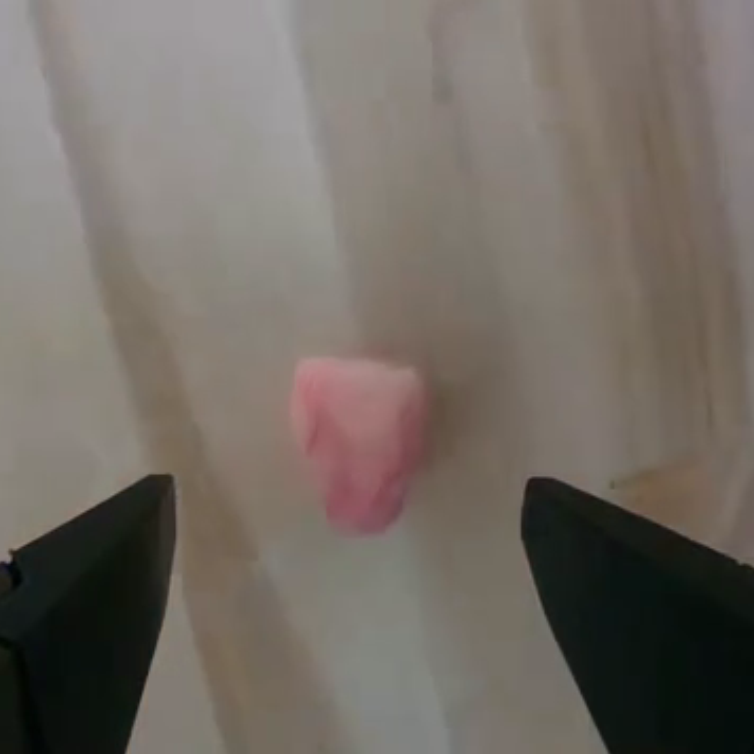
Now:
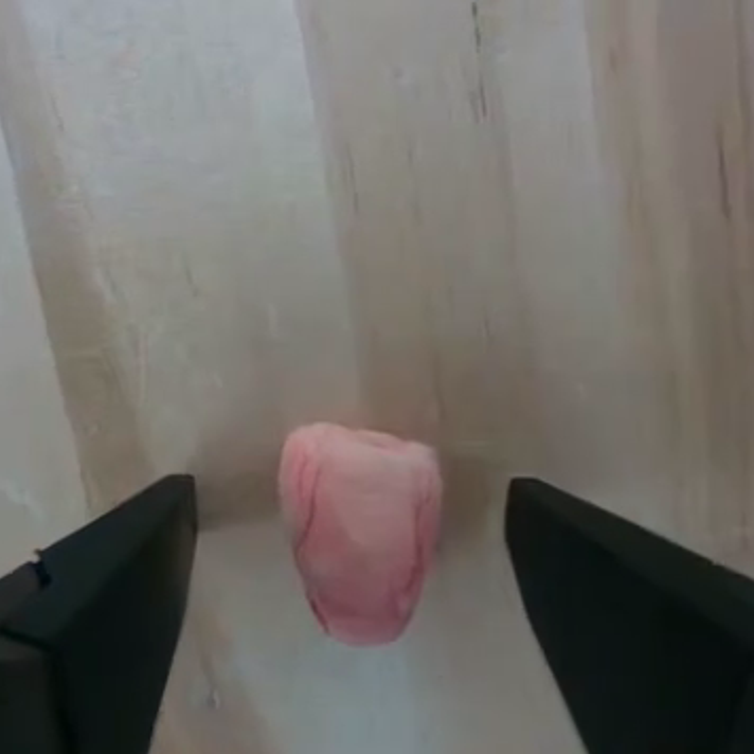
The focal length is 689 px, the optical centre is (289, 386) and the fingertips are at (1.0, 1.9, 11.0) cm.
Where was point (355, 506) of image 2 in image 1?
[350, 423]
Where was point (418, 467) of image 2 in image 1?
[402, 387]
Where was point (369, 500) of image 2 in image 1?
[362, 417]
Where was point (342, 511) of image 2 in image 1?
[340, 427]
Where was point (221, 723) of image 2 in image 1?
[250, 608]
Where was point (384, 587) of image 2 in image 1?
[380, 486]
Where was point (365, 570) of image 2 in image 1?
[362, 473]
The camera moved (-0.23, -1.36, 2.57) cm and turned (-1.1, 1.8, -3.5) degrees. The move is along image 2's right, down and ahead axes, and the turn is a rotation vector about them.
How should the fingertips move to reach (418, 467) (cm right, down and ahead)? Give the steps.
Same point in image 1: (402, 387)
Lens distortion: small
Without the rotation = (402, 387) rotated by (1.1, -1.8, 3.5) degrees = (380, 380)
Parallax in y = 380 - 467 = -87 px
Pixels from centre = 380 - 386 = -6 px
Depth = (focal length * move down - pixels from centre * move ahead) / parallax = (689 * (-1.36) - (-6) * 2.57) / (-87) = (-937.04 - (-15.42)) / (-87) = -921.62 / (-87) = 10.6 cm
Right of the camera = (x - centre x) * depth / focal length = (418 - 289) * 10.6 / 689 = 2.0 cm
Down from the camera = (y - centre y) * depth / focal length = (467 - 386) * 10.6 / 689 = 1.2 cm
From the fingertips = (right, down, depth) - fingertips = (2.0, 1.2, 10.6) - (1.0, 1.9, 11.0) = (1.0, -0.7, -0.4) cm
Between the fingers? yes
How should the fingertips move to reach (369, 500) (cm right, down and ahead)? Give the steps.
Same point in image 1: (362, 417)
Lens distortion: small
Without the rotation = (362, 417) rotated by (1.1, -1.8, 3.5) degrees = (339, 407)
Parallax in y = 407 - 500 = -93 px
Pixels from centre = 407 - 386 = 21 px
Depth = (focal length * move down - pixels from centre * move ahead) / parallax = (689 * (-1.36) - 21 * 2.57) / (-93) = (-937.04 - 53.97) / (-93) = -991.01 / (-93) = 10.7 cm
Right of the camera = (x - centre x) * depth / focal length = (369 - 289) * 10.7 / 689 = 1.2 cm
Down from the camera = (y - centre y) * depth / focal length = (500 - 386) * 10.7 / 689 = 1.8 cm
From the fingertips = (right, down, depth) - fingertips = (1.2, 1.8, 10.7) - (1.0, 1.9, 11.0) = (0.2, -0.1, -0.3) cm
Between the fingers? yes
